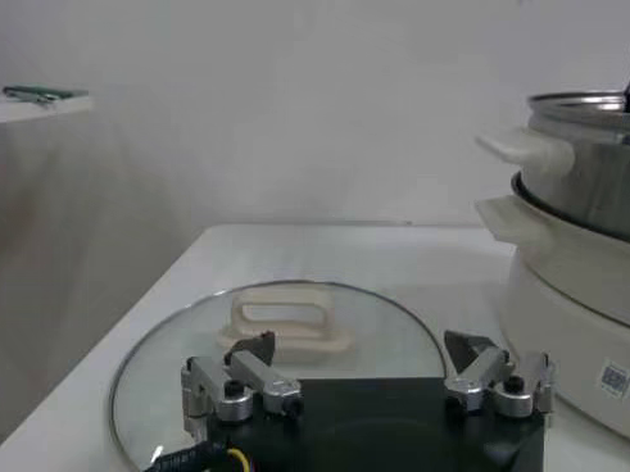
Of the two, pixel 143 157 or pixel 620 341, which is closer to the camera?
pixel 620 341

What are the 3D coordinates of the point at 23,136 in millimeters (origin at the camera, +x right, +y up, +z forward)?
(-461, 158, 692)

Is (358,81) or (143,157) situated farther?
(143,157)

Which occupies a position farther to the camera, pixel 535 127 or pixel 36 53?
pixel 36 53

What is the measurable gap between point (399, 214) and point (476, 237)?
12.5cm

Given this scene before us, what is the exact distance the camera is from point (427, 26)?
22.44 inches

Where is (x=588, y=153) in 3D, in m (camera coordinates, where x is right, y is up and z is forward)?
(0.170, 0.051, 0.251)

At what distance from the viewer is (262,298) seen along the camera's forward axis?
1.152 feet

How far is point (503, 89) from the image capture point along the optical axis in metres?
0.589

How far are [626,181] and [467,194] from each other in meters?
0.426

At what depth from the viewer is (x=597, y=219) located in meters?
0.253

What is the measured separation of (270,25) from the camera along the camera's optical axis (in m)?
0.593

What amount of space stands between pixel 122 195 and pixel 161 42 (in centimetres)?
25.1

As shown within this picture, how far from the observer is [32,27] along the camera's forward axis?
629mm

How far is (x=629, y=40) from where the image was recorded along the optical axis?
54.8cm

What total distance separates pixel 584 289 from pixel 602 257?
30 millimetres

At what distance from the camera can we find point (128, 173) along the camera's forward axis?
698 millimetres
